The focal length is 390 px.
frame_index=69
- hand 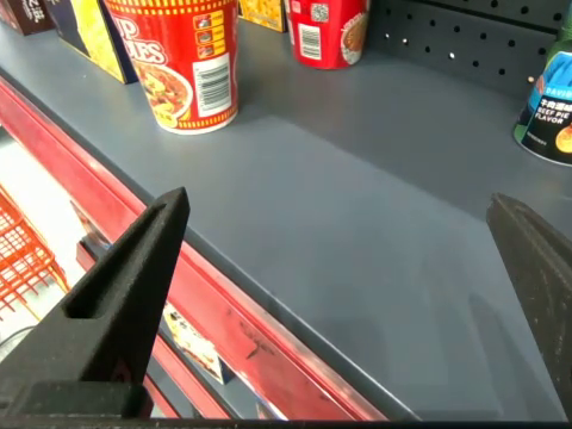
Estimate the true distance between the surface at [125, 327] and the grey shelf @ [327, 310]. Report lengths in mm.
133 mm

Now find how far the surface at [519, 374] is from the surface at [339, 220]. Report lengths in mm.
125 mm

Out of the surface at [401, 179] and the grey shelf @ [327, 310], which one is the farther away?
The surface at [401, 179]

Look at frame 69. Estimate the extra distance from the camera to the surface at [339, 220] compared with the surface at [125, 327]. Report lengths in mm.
162 mm

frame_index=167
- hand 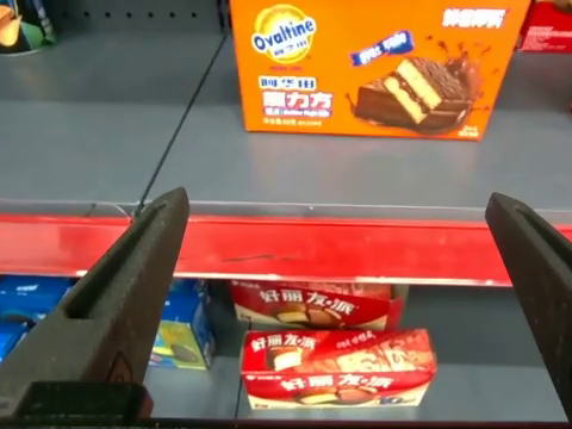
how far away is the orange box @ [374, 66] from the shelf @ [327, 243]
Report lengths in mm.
123 mm

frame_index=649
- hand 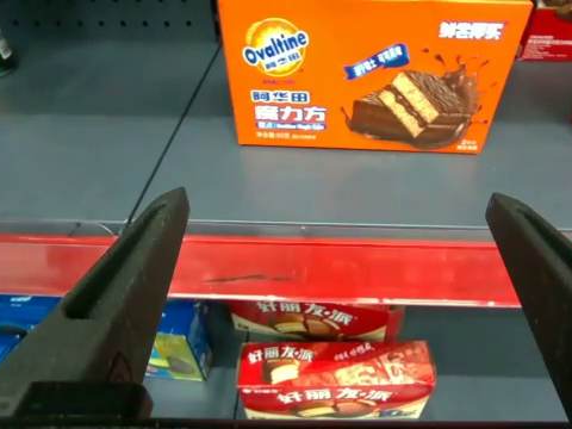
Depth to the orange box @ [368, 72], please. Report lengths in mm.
246 mm

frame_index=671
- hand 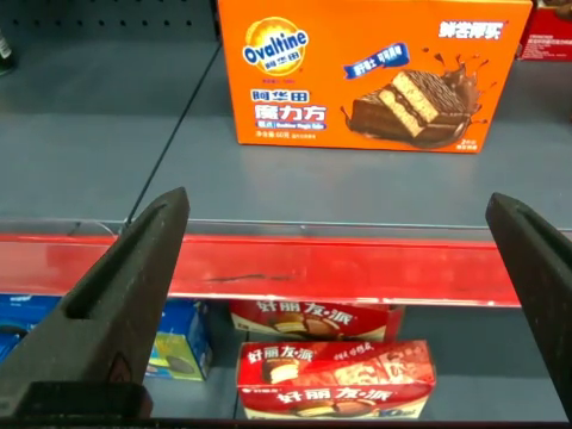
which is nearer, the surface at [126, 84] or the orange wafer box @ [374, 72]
The orange wafer box @ [374, 72]

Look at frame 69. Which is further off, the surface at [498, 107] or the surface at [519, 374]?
The surface at [498, 107]

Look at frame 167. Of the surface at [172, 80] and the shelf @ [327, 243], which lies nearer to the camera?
The shelf @ [327, 243]

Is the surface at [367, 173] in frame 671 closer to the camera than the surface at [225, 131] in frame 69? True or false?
True

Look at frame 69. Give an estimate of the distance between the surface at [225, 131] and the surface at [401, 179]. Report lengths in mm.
142 mm

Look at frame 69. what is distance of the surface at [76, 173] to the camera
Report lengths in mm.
314 mm

